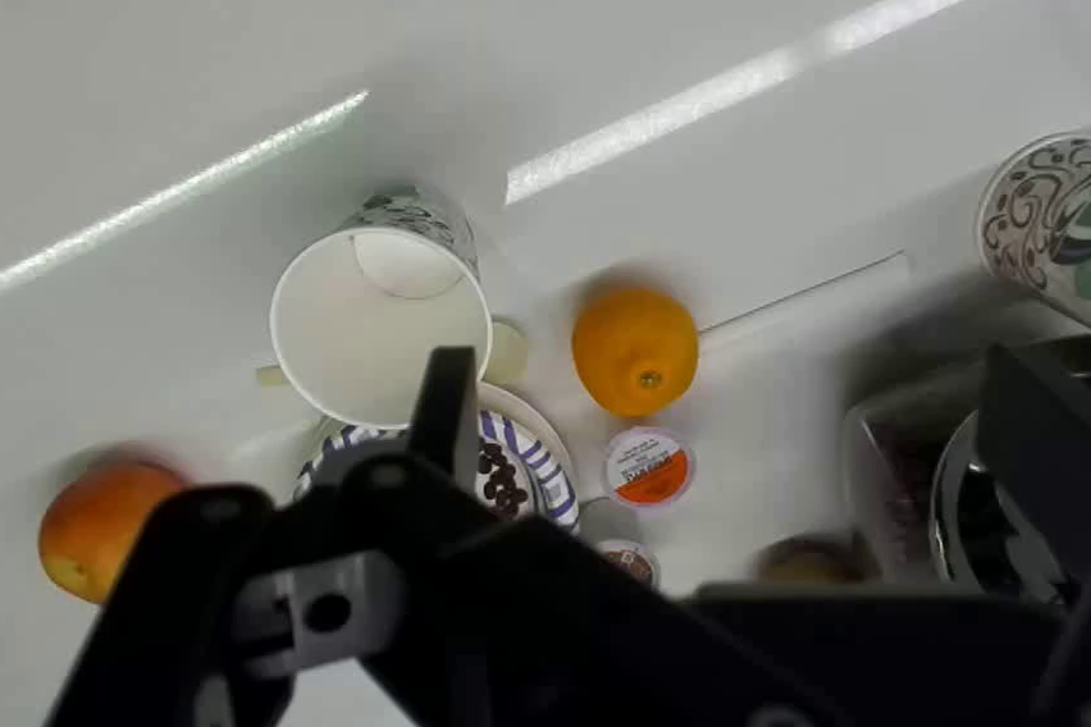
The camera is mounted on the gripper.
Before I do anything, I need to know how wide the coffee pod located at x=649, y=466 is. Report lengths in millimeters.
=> I'd say 44 mm.
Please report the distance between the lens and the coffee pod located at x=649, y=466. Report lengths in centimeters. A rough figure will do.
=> The camera is 47 cm from the coffee pod located at x=649, y=466.
